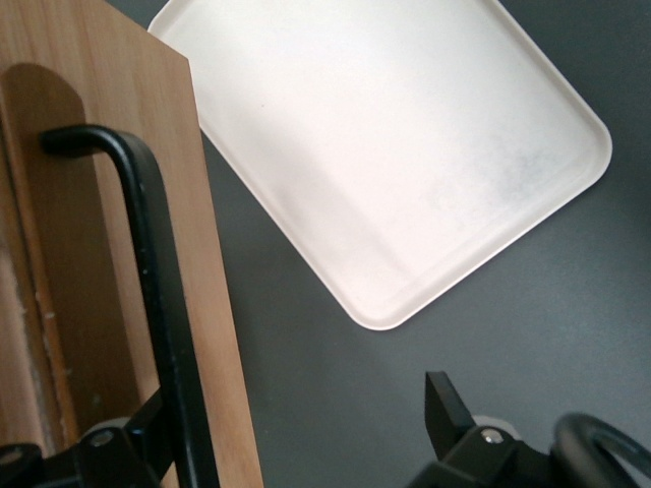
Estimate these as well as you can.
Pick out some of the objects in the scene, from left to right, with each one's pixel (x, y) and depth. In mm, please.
1. wooden cabinet: [75, 351], 127 mm
2. white plastic tray: [400, 146], 359 mm

